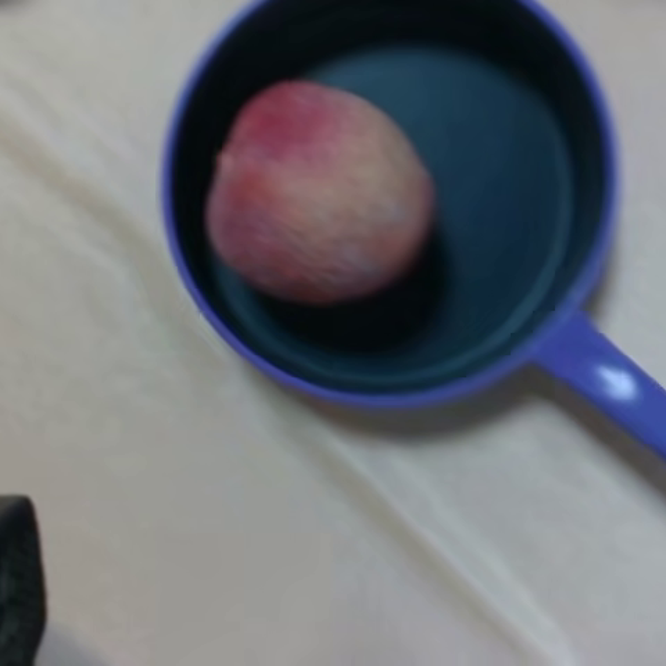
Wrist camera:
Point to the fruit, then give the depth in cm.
[317, 189], 24 cm

